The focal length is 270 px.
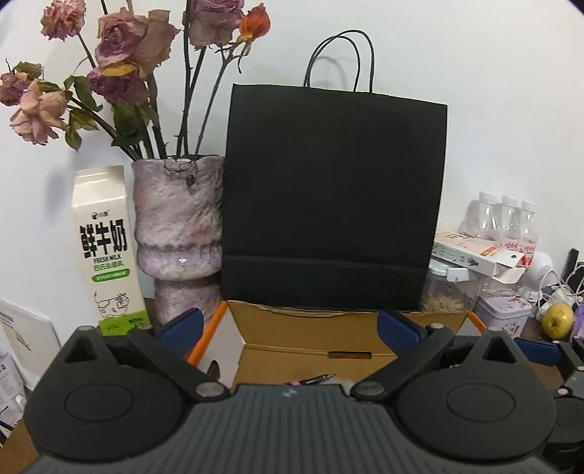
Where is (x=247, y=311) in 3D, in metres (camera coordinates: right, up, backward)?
(-0.052, -0.082, -0.320)

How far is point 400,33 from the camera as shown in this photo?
315 mm

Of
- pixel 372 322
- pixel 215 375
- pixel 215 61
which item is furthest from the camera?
pixel 215 61

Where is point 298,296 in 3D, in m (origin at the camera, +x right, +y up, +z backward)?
(0.010, -0.064, -0.325)

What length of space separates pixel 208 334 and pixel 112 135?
0.828 feet

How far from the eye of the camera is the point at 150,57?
0.577ft

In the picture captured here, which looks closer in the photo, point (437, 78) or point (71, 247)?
point (437, 78)

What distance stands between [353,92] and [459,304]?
317mm

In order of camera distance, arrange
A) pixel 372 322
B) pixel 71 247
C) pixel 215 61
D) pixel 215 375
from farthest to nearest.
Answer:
pixel 71 247
pixel 215 61
pixel 372 322
pixel 215 375

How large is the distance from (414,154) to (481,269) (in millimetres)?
171

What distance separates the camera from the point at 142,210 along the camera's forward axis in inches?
11.19

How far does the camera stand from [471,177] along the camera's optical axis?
0.384m

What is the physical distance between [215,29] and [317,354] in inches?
14.88

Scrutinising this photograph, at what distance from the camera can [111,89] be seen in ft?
0.584

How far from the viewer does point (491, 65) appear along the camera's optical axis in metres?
0.314

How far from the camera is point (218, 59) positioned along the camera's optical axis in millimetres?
338

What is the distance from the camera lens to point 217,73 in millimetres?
345

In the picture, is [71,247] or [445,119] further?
[71,247]

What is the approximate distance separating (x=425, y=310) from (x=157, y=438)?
0.364 m

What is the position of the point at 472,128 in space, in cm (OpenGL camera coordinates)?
(31.0, 19.5, -35.8)

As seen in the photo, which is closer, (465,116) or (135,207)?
(135,207)

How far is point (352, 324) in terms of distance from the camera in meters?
0.316

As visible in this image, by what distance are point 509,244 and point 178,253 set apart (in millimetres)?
519
